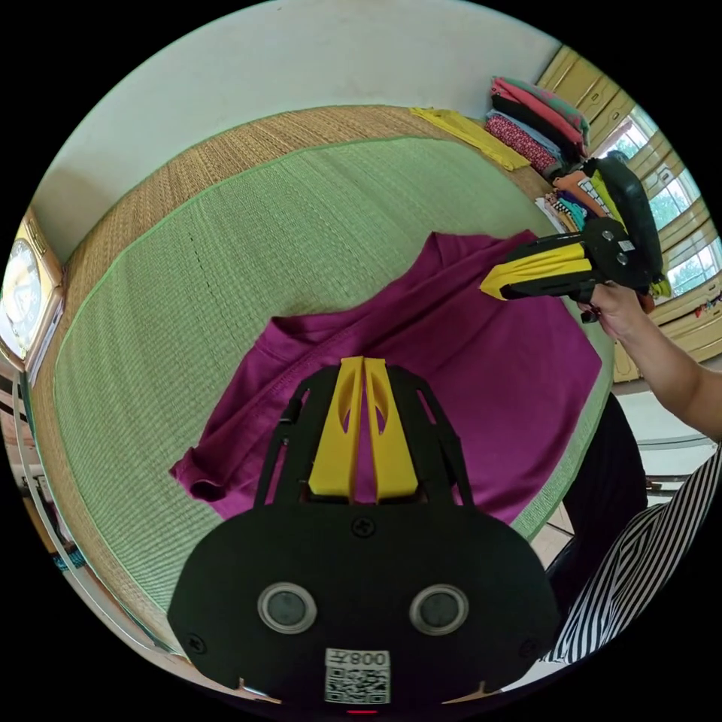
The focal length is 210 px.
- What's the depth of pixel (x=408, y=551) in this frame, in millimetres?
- about 41 mm
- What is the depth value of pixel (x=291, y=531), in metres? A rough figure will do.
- about 0.04 m
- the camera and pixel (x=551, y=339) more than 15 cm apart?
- yep
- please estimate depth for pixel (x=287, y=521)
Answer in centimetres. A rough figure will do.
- about 5 cm
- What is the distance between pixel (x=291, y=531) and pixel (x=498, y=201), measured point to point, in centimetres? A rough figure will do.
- about 55 cm
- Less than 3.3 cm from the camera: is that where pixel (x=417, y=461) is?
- nope
